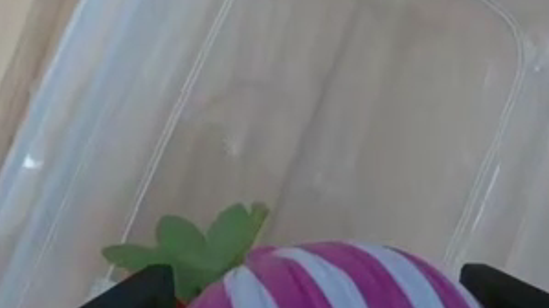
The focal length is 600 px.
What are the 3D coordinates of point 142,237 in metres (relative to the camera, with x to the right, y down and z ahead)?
(-0.032, 0.020, 0.143)

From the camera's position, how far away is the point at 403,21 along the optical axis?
15.8 cm

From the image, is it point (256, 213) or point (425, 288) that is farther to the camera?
point (256, 213)

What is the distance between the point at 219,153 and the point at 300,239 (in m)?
0.03

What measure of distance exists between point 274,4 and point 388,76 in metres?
0.04

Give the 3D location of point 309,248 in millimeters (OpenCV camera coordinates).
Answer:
(5, 13, 83)

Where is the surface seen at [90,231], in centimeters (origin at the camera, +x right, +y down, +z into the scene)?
(-4.4, 1.9, 14.0)

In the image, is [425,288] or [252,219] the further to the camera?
[252,219]

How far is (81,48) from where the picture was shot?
5.54 inches

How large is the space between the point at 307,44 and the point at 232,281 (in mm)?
86

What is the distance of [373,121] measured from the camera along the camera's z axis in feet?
0.51

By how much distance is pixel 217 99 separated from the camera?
0.483 ft

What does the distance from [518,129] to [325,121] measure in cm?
5.6

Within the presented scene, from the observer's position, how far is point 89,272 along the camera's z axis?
14.0cm

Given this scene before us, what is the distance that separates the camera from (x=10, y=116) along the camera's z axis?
137 mm

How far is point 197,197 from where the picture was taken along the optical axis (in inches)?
5.74

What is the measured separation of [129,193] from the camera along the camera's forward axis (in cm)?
14.2

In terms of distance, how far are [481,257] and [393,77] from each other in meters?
0.06

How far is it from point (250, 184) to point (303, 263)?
71 mm

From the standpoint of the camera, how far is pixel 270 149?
150 mm

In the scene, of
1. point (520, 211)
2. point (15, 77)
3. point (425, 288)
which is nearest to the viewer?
point (425, 288)

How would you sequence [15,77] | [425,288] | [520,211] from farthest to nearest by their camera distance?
[520,211]
[15,77]
[425,288]
